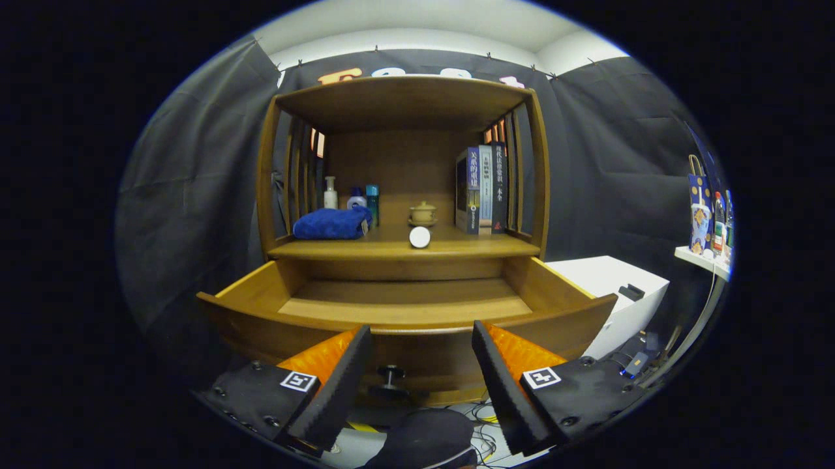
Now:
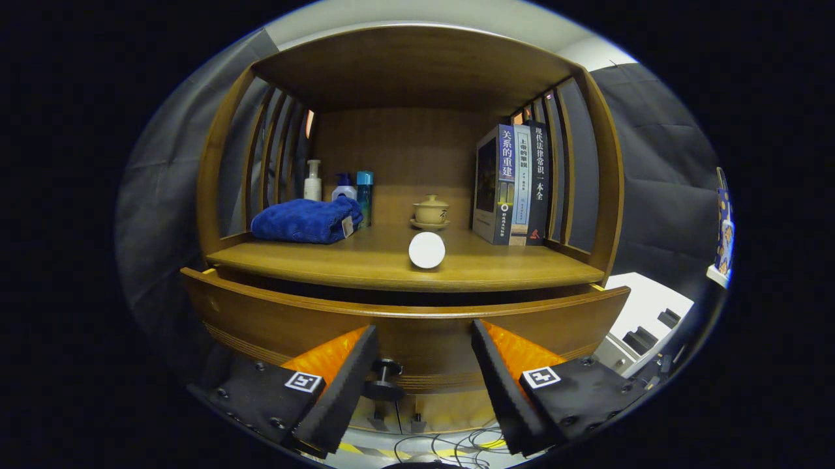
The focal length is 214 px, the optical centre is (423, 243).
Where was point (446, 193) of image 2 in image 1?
[434, 198]
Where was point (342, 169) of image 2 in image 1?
[353, 182]
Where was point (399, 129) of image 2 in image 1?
[395, 148]
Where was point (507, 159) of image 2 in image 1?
[473, 173]
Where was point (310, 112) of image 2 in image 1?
[321, 135]
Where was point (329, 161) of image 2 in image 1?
[340, 175]
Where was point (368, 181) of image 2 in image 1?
[375, 192]
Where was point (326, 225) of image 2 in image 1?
[353, 226]
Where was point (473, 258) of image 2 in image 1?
[450, 242]
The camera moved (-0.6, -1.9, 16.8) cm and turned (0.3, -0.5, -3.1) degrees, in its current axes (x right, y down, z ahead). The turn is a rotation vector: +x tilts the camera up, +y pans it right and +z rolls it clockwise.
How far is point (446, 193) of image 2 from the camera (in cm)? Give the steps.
In image 1: (434, 198)
Lens distortion: too large to triangulate
Estimated depth ≈ 54.0 cm
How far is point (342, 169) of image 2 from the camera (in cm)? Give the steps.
In image 1: (353, 182)
Lens distortion: too large to triangulate
Estimated depth ≈ 51.0 cm
